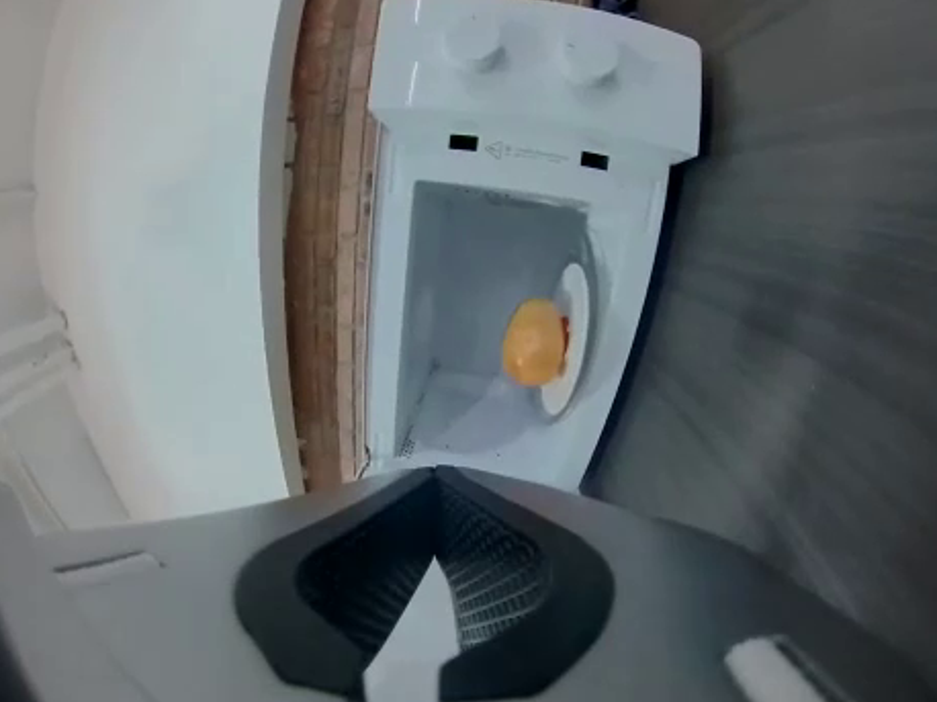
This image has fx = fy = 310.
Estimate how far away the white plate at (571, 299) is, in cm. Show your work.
Physical span ≈ 15.0 cm
Opposite edges: (556, 417), (579, 267)
Span in pixels = √((579 - 556)² + (417 - 267)²) = 152 px
Depth = focal length · physical span / span in pixels = 310 · 15.0 / 152 = 30.6 cm
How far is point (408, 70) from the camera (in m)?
0.176
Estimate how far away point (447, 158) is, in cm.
22.3
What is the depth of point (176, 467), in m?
1.016
